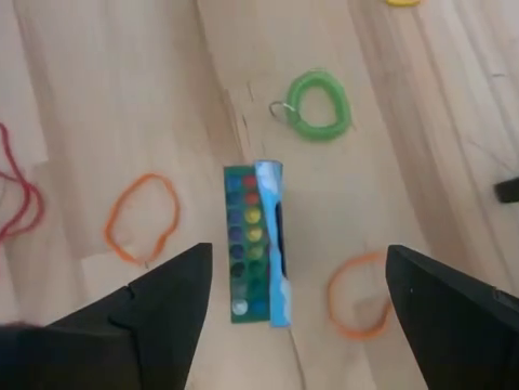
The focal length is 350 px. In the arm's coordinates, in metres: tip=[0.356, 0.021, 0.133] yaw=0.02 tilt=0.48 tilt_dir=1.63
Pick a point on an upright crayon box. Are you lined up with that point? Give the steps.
Upright crayon box: at (253, 244)
Spot straight below the gripper: (291, 247)
Error right in the image ≈ -0.020 m
Error up in the image ≈ 0.003 m
Image right, in the arm's axes = (cos(yaw), sin(yaw)) = (cos(0.02), sin(0.02)) = (1.000, 0.020)
Image up, in the arm's axes = (-sin(yaw), cos(yaw)) = (-0.020, 1.000)
Move = error right × image right + error up × image up = -0.020 × (1.000, 0.020) + 0.003 × (-0.020, 1.000) = (-0.020, 0.003) m
Goal = tip + move = (0.356, 0.021) + (-0.020, 0.003) = (0.336, 0.024) m
Distance to move = √((-0.020)² + 0.003²) = 0.02022 m
Lined up (within 0.02 m)? 0.02022 ≥ 0.02, so no
